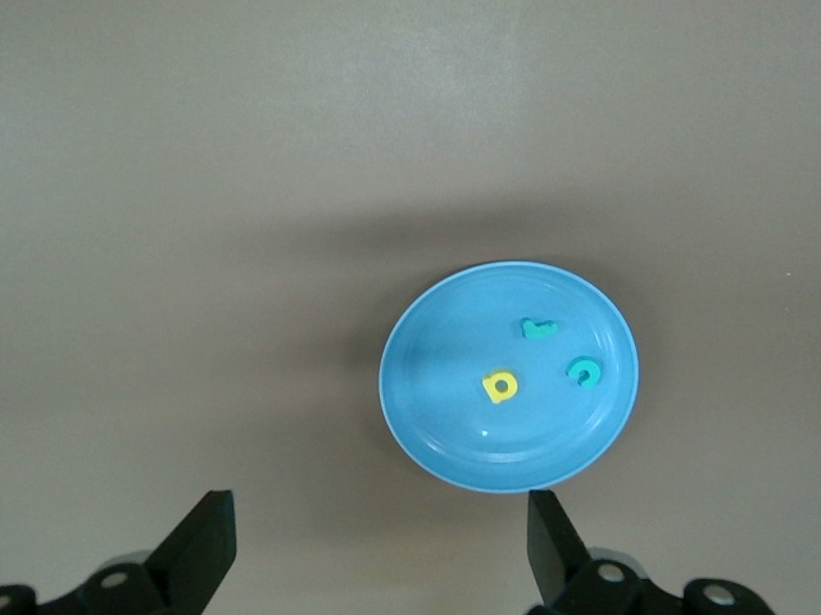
**Question:** Tell the distance of the fingers tips to the blue plate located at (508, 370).
**Answer:** 25 cm.

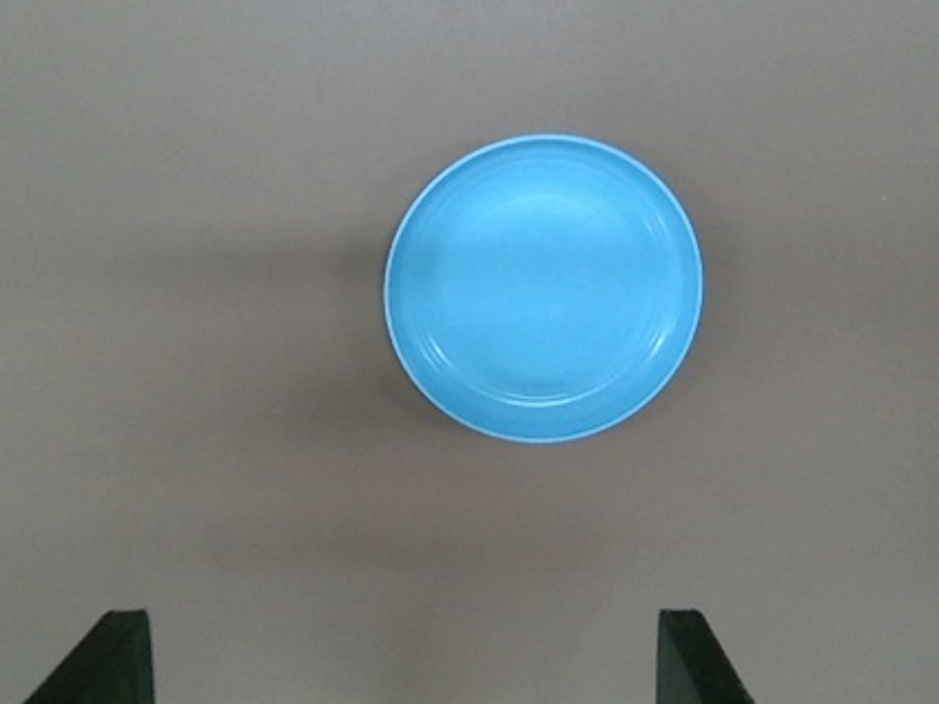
**Question:** Tell the distance of the fingers tips to the blue plate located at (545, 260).
**Answer:** 40 cm.

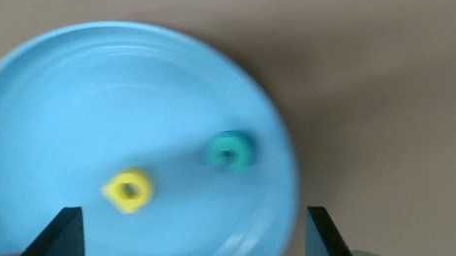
**Question:** Tell the distance of the fingers tips to the blue plate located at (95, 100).
**Answer:** 10 cm.

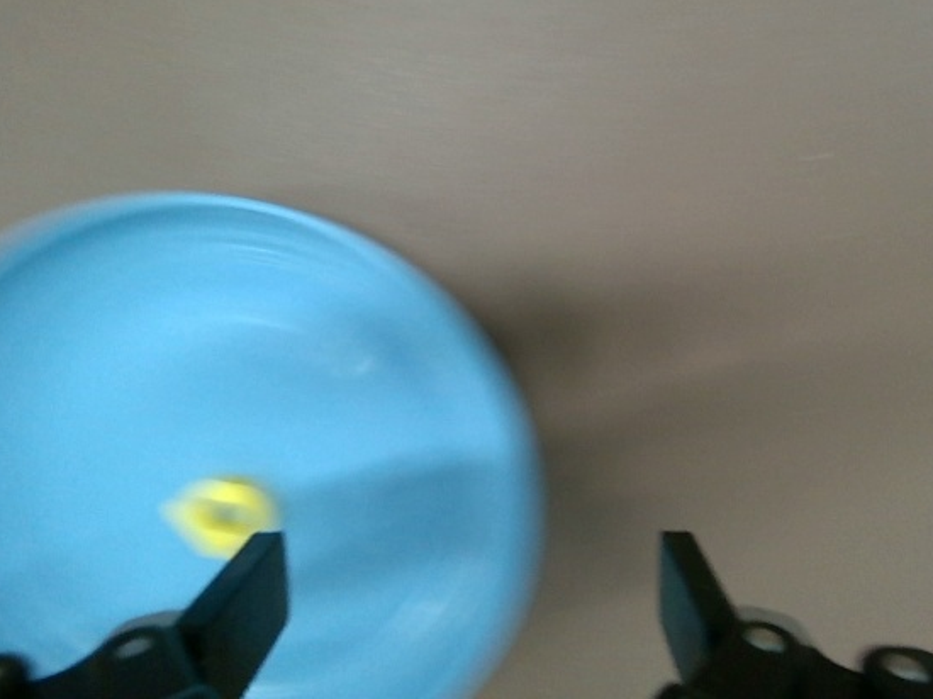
**Question:** Tell the distance of the fingers tips to the blue plate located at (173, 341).
**Answer:** 12 cm.

